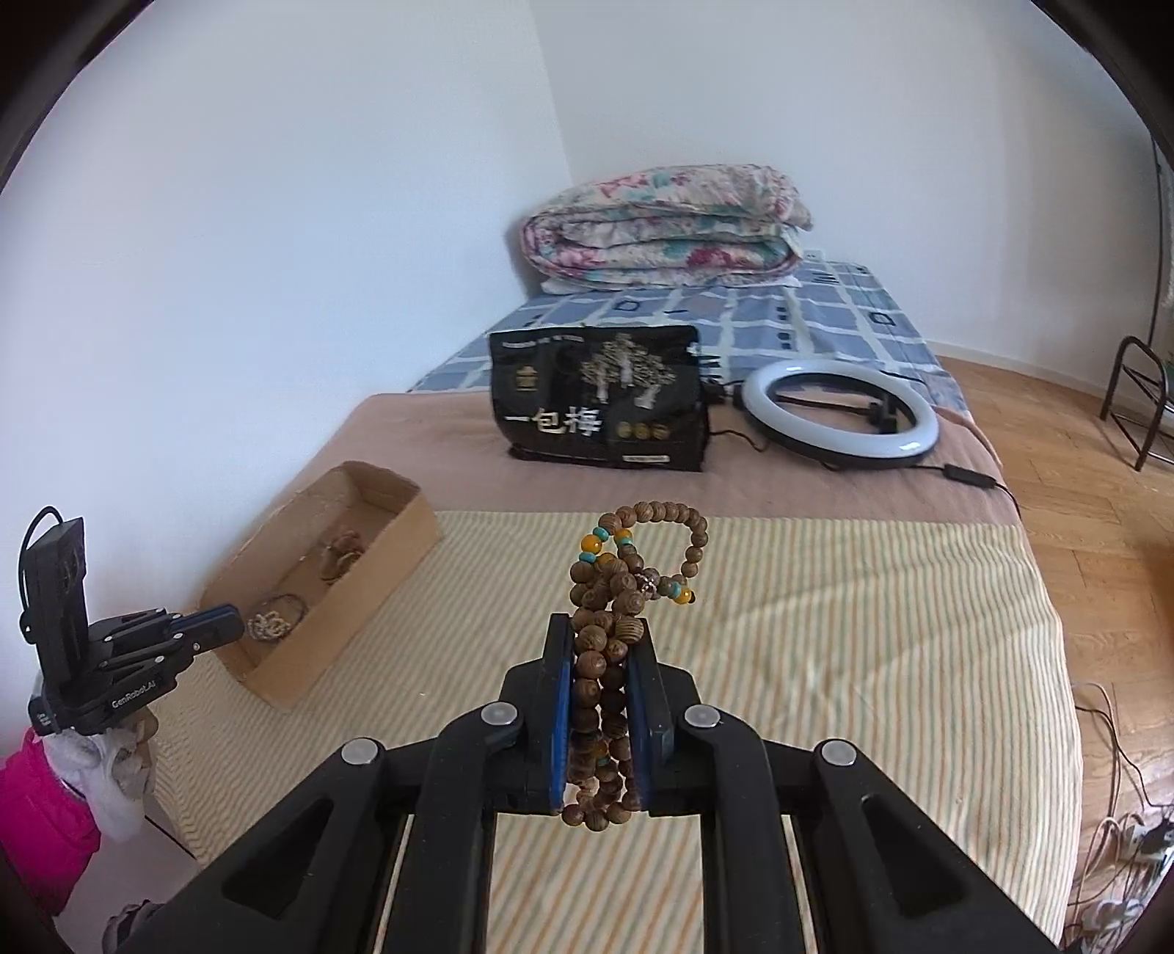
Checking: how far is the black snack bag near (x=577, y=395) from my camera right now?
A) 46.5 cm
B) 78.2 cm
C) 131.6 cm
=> A) 46.5 cm
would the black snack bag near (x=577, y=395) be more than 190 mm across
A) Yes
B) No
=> B) No
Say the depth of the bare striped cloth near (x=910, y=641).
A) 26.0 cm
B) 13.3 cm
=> A) 26.0 cm
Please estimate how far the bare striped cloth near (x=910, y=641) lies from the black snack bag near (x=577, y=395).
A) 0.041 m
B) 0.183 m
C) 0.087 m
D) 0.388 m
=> D) 0.388 m
